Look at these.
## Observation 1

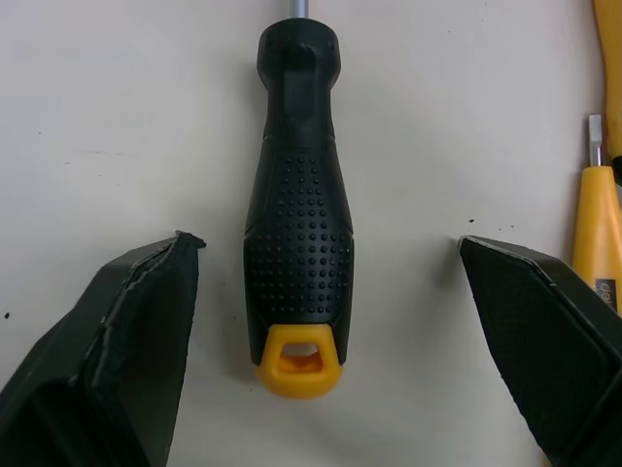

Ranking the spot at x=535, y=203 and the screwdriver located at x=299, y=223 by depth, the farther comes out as the spot at x=535, y=203.
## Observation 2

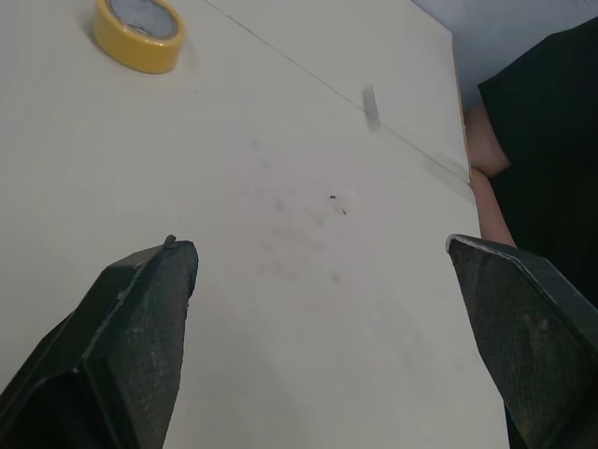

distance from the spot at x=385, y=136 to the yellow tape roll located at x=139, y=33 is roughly 21.3 cm
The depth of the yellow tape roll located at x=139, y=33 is 19.5 cm.
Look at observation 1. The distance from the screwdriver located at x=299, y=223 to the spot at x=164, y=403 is 4.3 cm.
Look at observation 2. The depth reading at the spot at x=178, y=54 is 22.2 cm.
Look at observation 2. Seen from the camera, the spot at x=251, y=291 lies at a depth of 17.6 cm.
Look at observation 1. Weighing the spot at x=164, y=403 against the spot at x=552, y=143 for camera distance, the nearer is the spot at x=164, y=403.
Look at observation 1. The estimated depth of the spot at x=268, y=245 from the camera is 8.2 cm.
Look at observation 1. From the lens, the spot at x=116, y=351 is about 5.7 cm away.
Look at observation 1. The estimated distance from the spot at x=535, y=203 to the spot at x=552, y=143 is 1.8 cm.
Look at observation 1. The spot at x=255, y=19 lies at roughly 10.3 cm from the camera.
